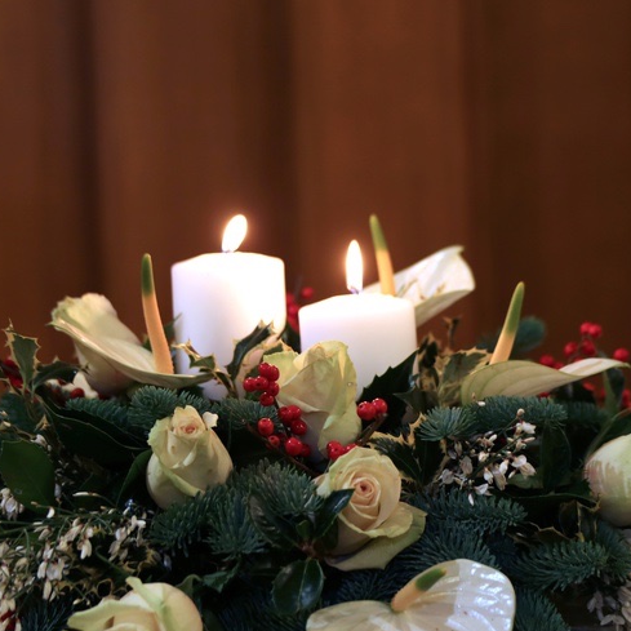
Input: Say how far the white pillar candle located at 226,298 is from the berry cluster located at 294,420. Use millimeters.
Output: Approx. 145 mm
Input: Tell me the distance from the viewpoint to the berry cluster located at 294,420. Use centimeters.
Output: Approx. 86.5 cm
